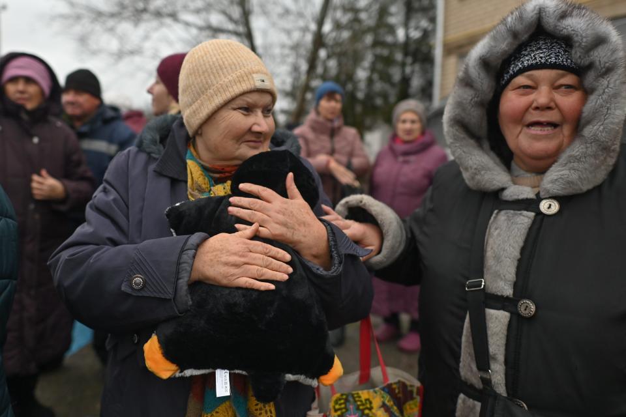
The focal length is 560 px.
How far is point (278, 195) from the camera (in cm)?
101.9
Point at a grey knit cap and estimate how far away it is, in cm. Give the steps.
Position in the image: (538, 58)
Opposite edges: (502, 67), (570, 51)
Size in pixels = sqrt((570 - 502)**2 + (67 - 51)**2) = 70 px
Actual size ~ 14.2 cm
Depth = focal length * actual size / size in pixels = 560 * 14.2 / 70 = 113.6 cm
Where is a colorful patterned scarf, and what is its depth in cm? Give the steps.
Position in the image: (207, 176)
Opposite edges: (187, 163), (230, 193)
Size in pixels = sqrt((230 - 187)**2 + (193 - 163)**2) = 52 px
Actual size ~ 10.5 cm
Depth = focal length * actual size / size in pixels = 560 * 10.5 / 52 = 113.1 cm
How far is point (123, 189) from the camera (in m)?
1.081
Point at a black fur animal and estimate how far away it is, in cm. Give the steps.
Position in the image: (244, 311)
Opposite edges: (246, 160), (260, 401)
Size in pixels = sqrt((260 - 246)**2 + (401 - 160)**2) = 241 px
Actual size ~ 40.7 cm
Depth = focal length * actual size / size in pixels = 560 * 40.7 / 241 = 94.6 cm
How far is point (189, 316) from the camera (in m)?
0.943
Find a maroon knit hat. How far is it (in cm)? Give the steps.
Position in the image: (171, 72)
Opposite edges: (171, 55), (176, 101)
Size in pixels = sqrt((176 - 171)**2 + (101 - 55)**2) = 46 px
Actual size ~ 14.9 cm
Depth = focal length * actual size / size in pixels = 560 * 14.9 / 46 = 181.4 cm
